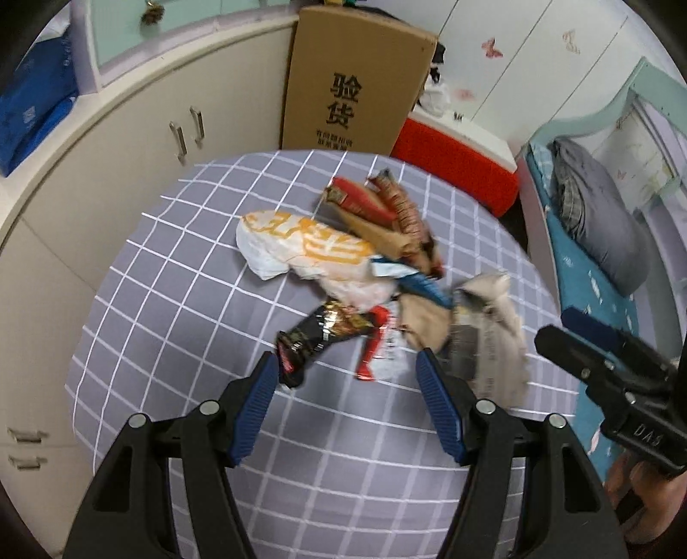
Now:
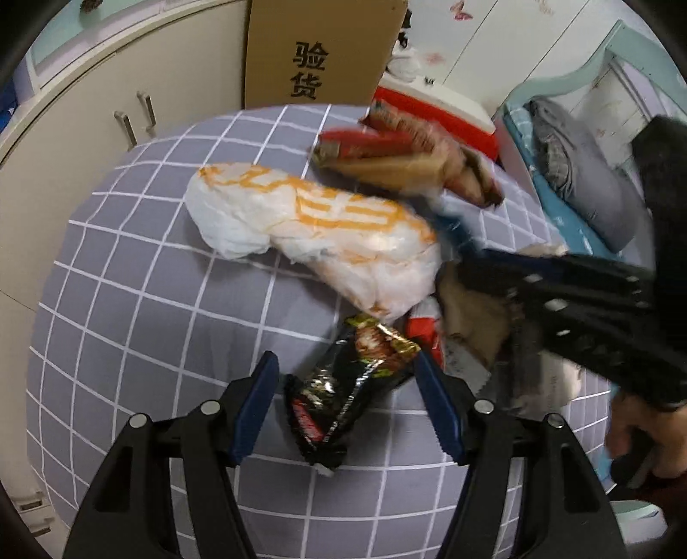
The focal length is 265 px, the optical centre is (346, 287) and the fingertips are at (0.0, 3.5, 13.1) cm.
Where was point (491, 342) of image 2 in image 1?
[435, 337]
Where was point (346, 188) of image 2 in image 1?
[341, 228]
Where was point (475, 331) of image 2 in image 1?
[424, 328]
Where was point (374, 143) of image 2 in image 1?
[368, 209]
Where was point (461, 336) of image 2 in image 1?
[410, 329]
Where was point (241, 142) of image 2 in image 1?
[276, 178]
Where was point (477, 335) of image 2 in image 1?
[425, 331]
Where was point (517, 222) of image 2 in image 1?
[487, 255]
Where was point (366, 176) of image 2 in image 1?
[355, 228]
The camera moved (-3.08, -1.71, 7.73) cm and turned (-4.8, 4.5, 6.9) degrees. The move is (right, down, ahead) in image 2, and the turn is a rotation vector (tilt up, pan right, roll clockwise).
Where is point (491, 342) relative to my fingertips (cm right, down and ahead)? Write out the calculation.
Match in image 1: (435, 337)
Lens distortion: too large to triangulate
Estimated depth ≈ 14.4 cm
Right of the camera ≈ 9.1 cm
Down from the camera ≈ 3.4 cm
From the fingertips = (right, down, depth) − fingertips = (9.1, 3.4, 14.4) − (0.0, 3.5, 13.1) = (9.1, -0.1, 1.3) cm
Between the fingers? no
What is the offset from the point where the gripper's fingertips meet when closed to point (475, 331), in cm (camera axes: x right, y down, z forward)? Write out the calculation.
Match in image 1: (424, 328)
Lens distortion: too large to triangulate
Estimated depth ≈ 14.4 cm
Right of the camera ≈ 7.7 cm
Down from the camera ≈ 2.6 cm
From the fingertips = (right, down, depth) − fingertips = (7.7, 2.6, 14.4) − (0.0, 3.5, 13.1) = (7.7, -0.9, 1.3) cm
Between the fingers? no
